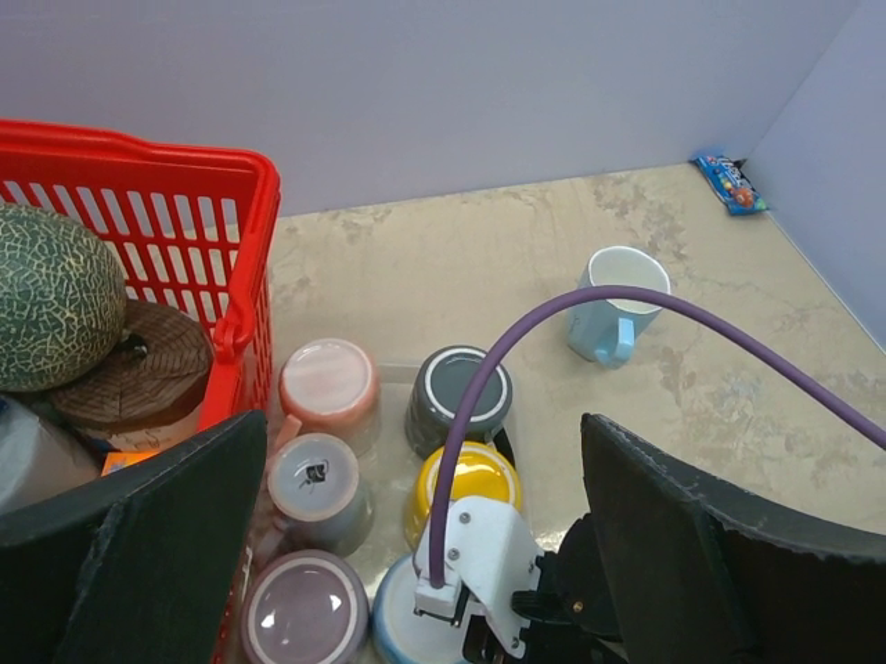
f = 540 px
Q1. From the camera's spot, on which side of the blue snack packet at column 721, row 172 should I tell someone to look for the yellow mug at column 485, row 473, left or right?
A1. left

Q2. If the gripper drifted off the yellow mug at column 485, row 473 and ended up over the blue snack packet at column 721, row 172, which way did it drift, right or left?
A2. right

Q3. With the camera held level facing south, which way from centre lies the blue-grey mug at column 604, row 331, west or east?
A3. west

